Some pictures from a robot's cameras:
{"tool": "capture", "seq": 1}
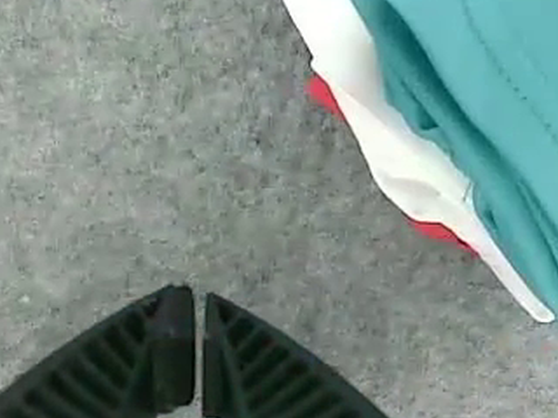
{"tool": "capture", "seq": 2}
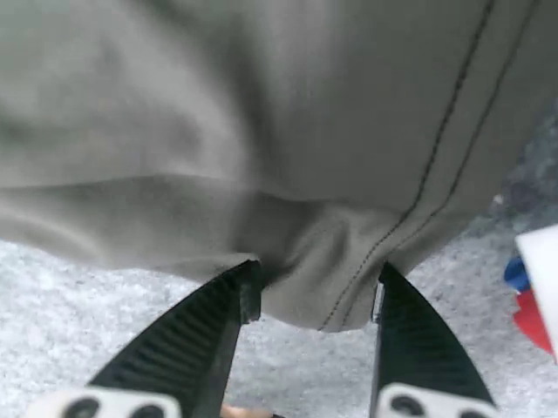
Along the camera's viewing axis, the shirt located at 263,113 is 9.7 cm out.
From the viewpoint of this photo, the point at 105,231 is 11.9 cm away.
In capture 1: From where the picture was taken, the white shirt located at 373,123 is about 18.5 cm away.
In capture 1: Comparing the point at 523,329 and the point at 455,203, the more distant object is the point at 523,329.
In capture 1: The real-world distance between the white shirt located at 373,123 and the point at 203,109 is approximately 6.2 cm.
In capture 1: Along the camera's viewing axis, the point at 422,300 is 25.5 cm out.
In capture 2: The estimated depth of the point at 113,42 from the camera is 9.0 cm.
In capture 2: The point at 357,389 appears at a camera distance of 18.8 cm.
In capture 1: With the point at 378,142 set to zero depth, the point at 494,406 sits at 8.2 cm.
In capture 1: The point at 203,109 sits 22.7 cm from the camera.
